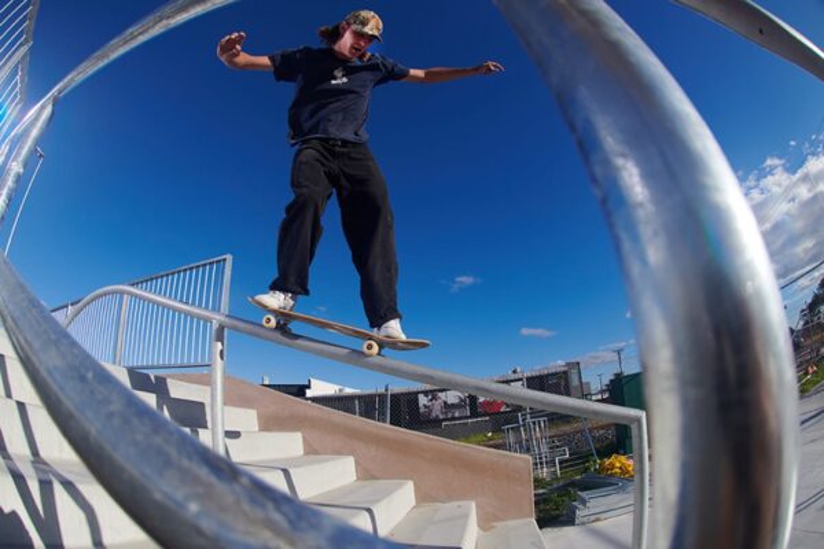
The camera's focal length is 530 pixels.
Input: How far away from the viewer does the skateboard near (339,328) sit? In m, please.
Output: About 2.483m.
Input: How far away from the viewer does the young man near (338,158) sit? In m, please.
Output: About 2.565m.
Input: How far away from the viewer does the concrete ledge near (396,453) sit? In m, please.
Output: About 3.376m.
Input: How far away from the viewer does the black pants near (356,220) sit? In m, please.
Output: About 2.574m.
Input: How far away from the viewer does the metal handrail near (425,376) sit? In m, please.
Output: About 2.201m.
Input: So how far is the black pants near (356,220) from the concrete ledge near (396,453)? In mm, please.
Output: About 1624mm apart.
